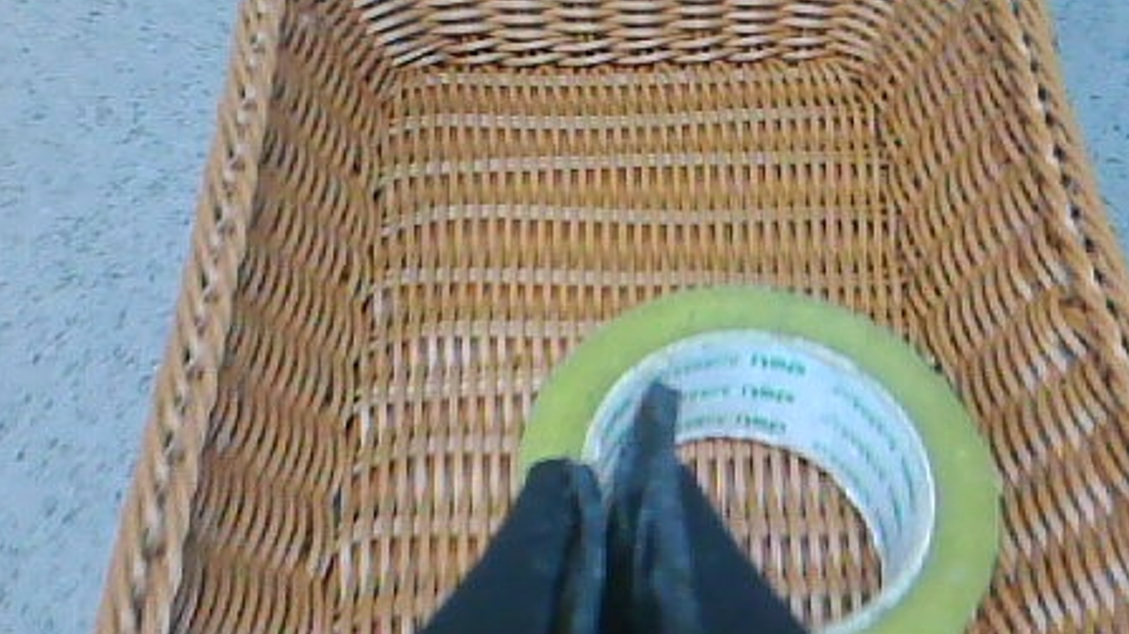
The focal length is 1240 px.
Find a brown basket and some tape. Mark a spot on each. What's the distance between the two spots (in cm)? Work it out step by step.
Brown basket: at (529, 104), depth ≈ 43.0 cm
Tape: at (769, 364), depth ≈ 31.2 cm
Offset in the image plane ≈ 10.7 cm
Depth offset = 43.0 - 31.2 = 11.8 cm
Total distance = √(offset in the image plane² + depth offset²) = √(10.7² + 11.8²) = 15.9 cm
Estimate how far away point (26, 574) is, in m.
0.333
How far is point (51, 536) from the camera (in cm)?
34.0
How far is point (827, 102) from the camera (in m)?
0.431
